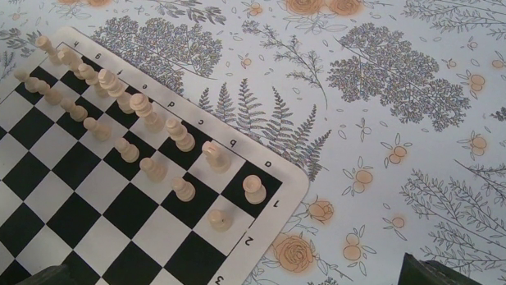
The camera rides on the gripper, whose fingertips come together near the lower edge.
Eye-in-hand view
Q: how far are the fingertips from the board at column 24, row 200?
303 mm
